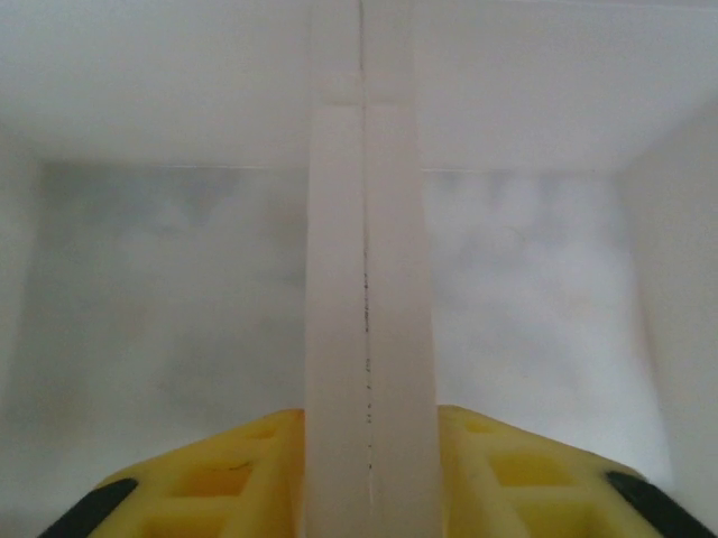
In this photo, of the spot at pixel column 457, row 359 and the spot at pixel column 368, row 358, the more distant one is the spot at pixel column 457, row 359.
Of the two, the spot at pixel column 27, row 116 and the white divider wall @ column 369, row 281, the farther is the spot at pixel column 27, row 116.
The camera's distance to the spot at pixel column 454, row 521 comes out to 72 mm.
